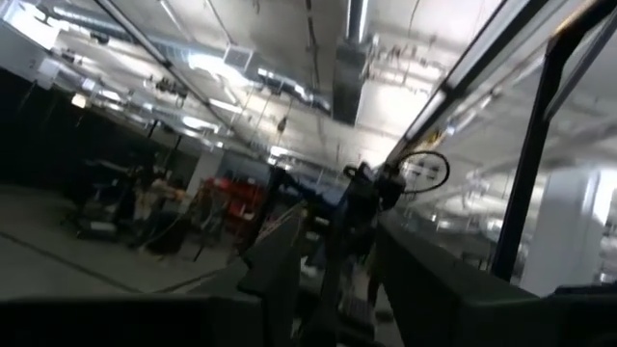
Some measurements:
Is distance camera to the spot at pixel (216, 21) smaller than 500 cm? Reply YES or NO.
YES

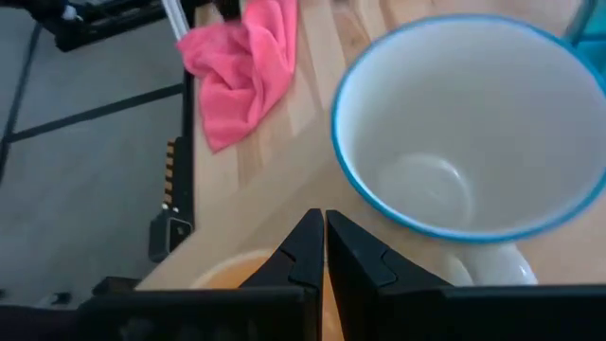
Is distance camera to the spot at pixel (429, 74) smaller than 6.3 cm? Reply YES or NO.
NO

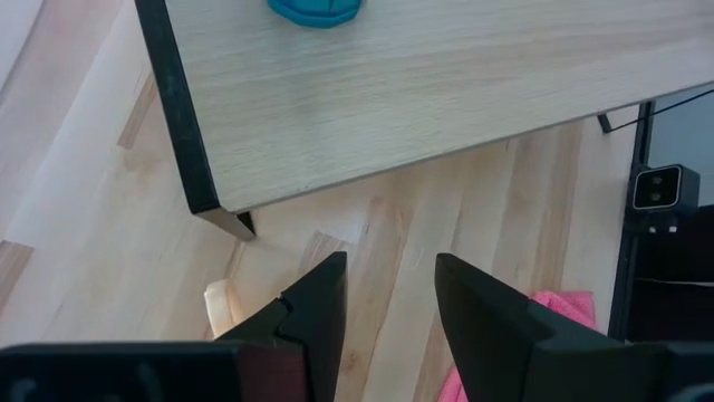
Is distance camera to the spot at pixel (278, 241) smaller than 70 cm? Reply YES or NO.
YES

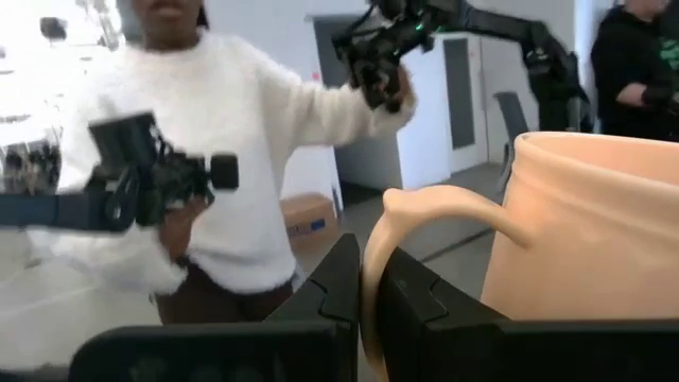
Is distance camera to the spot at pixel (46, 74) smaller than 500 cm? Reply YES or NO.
YES

